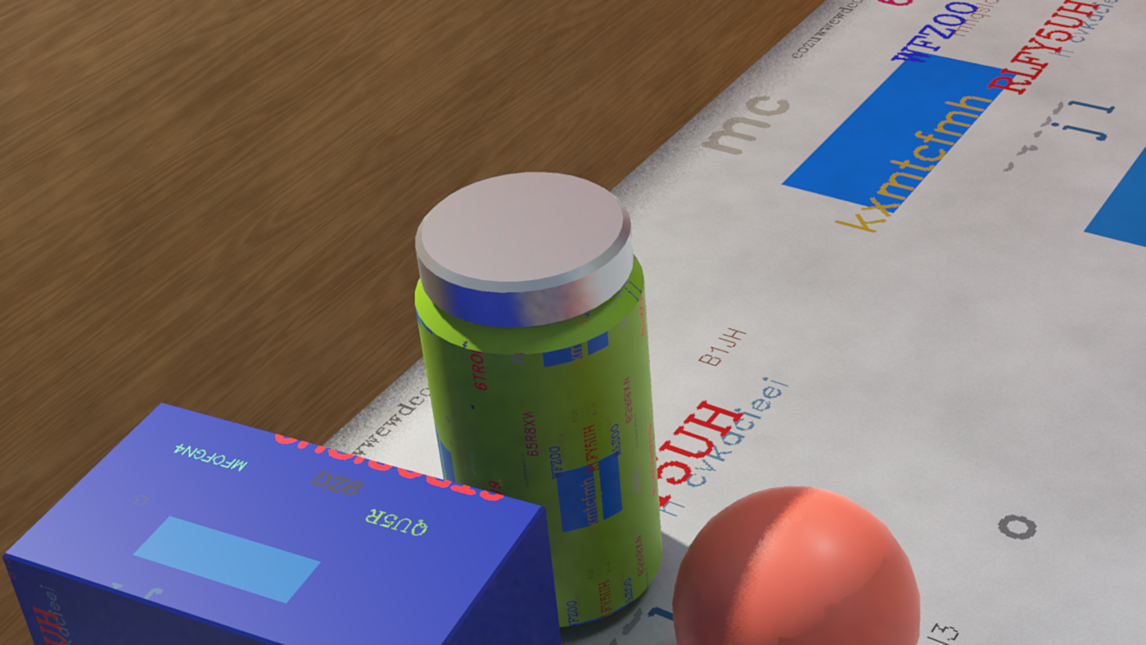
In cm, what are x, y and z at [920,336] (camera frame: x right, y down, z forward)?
(12.4, 0.5, 62.1)

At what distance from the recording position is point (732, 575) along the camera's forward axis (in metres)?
0.45

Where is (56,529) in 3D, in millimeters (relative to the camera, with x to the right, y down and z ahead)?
(-132, 53, 444)

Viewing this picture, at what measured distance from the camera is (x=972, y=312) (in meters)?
0.63

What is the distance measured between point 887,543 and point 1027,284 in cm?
21.7

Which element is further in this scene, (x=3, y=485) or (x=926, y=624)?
(x=3, y=485)

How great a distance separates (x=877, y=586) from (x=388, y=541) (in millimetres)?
125

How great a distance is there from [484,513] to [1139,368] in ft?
0.89

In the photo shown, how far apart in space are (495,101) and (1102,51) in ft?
1.25

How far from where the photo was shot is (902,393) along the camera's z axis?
59.5cm

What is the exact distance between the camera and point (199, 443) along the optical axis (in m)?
0.47

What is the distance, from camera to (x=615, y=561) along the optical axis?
502 mm

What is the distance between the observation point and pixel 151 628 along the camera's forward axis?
16.74 inches

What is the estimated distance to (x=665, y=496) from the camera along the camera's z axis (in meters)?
0.56

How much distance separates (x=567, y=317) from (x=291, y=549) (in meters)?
0.09

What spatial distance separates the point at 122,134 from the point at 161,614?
413 millimetres

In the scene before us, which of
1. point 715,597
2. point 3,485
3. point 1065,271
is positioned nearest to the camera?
point 715,597

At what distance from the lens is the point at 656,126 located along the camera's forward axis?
121.0 cm

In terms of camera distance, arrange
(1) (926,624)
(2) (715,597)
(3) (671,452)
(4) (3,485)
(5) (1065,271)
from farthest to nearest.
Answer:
(4) (3,485) > (5) (1065,271) > (3) (671,452) > (1) (926,624) > (2) (715,597)

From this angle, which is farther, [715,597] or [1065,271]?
[1065,271]

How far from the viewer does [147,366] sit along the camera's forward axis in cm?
84.3

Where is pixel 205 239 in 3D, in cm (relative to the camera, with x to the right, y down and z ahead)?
(-18.1, -4.1, 85.3)

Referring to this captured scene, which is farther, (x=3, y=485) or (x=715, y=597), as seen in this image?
(x=3, y=485)
